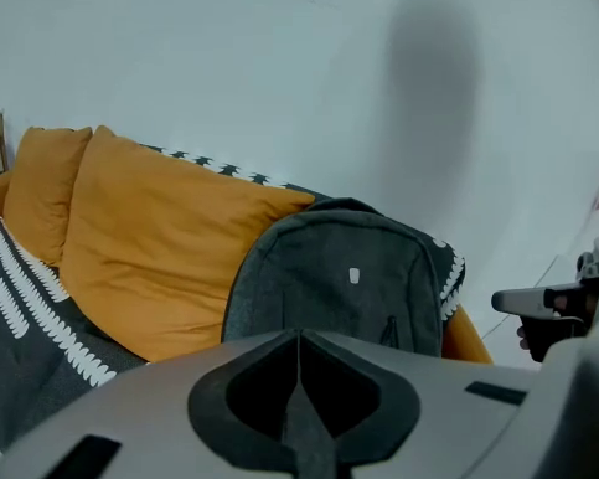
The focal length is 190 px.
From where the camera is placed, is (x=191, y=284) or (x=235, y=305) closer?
(x=235, y=305)

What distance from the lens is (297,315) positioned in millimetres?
235

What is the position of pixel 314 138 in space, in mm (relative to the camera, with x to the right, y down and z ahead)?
(29, -194, 332)

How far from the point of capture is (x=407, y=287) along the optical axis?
275mm

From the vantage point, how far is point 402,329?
0.842ft

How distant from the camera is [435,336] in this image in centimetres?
24.4

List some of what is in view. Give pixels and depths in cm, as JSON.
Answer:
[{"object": "backpack", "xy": [349, 276], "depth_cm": 26.4}]

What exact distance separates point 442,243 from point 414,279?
0.611 feet

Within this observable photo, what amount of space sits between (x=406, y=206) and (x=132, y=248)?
51.2 cm

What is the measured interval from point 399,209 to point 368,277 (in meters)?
0.203

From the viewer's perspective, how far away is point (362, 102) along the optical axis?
0.951 ft

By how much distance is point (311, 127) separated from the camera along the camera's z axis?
0.323m

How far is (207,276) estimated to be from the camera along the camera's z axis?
23.9 centimetres

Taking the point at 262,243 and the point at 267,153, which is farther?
the point at 267,153

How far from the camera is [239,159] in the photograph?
36.5 cm

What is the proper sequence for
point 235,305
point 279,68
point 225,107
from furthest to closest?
1. point 225,107
2. point 279,68
3. point 235,305

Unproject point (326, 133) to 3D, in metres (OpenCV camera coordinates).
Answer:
(0.053, -0.202, 0.326)

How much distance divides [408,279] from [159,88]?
63.6cm
